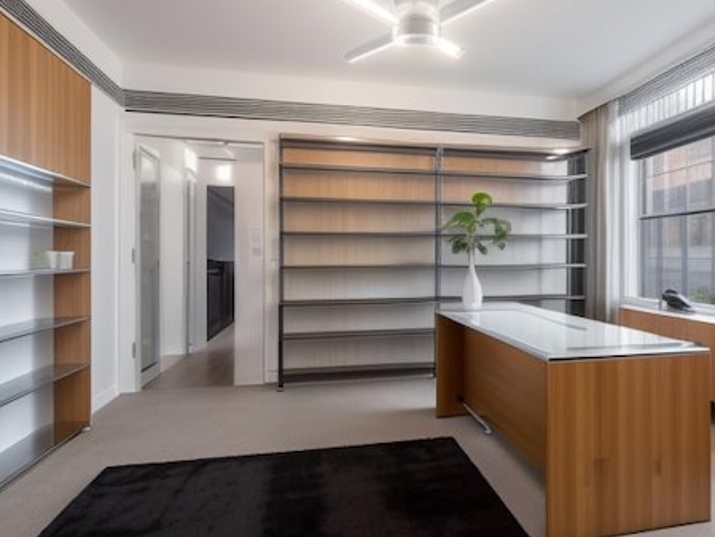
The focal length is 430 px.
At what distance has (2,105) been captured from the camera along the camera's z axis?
2.40 m

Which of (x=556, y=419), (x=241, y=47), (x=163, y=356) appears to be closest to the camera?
(x=556, y=419)

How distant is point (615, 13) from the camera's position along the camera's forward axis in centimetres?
282

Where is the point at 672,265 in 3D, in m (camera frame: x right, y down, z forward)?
(2.89, -0.03, 3.58)

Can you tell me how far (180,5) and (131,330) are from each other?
2.70m

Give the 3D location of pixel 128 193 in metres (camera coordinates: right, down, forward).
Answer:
(-1.98, -0.67, 4.08)

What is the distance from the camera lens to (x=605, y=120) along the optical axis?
13.3ft

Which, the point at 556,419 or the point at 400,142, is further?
the point at 400,142

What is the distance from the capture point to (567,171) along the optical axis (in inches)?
180

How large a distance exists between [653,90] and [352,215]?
3023mm

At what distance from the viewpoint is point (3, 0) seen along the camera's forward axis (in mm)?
2568

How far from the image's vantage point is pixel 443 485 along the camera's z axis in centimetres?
218

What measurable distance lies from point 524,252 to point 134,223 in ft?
12.7

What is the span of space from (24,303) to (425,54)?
11.2 ft

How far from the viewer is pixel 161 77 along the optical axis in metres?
4.12

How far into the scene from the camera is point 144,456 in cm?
277

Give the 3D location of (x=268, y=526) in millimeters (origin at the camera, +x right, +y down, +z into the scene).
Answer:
(-370, 1119, 1950)

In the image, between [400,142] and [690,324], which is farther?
[400,142]

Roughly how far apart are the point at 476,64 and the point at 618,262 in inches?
93.3

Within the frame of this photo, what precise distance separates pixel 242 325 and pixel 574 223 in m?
3.67

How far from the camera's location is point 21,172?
2.85 m

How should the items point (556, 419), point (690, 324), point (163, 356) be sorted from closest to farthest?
point (556, 419), point (690, 324), point (163, 356)

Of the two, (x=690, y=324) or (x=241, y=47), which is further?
(x=241, y=47)
